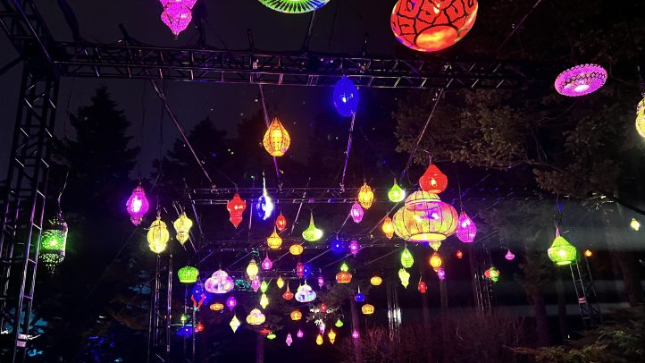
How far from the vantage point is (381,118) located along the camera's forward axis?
56.7 feet

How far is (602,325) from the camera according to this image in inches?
263

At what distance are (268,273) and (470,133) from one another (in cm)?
1388

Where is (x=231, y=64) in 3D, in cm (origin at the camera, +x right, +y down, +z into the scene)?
(-143, -183, 714)

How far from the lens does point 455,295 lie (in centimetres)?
2162

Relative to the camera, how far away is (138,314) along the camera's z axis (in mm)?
16579

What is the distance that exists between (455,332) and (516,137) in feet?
29.9

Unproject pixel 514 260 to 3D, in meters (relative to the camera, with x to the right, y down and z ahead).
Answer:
(8.95, 3.69, 20.99)

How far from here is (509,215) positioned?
39.8 feet

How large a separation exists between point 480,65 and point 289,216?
549 inches

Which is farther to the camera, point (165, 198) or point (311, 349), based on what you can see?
point (311, 349)

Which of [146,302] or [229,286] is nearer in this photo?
[229,286]

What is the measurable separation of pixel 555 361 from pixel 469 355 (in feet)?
19.5

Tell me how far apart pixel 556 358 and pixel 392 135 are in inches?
418

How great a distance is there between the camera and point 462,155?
9.24 meters

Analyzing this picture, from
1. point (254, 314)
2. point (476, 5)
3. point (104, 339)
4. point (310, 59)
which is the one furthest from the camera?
point (104, 339)

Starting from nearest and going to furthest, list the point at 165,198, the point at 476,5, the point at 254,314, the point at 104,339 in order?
the point at 476,5
the point at 165,198
the point at 254,314
the point at 104,339

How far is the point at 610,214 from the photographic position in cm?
1282

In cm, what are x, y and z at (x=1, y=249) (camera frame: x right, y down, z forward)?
(-412, 87, 585)

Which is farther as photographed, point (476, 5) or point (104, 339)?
point (104, 339)

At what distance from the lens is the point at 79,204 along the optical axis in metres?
16.1

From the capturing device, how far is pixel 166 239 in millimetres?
8720

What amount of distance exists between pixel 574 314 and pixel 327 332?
1296 centimetres
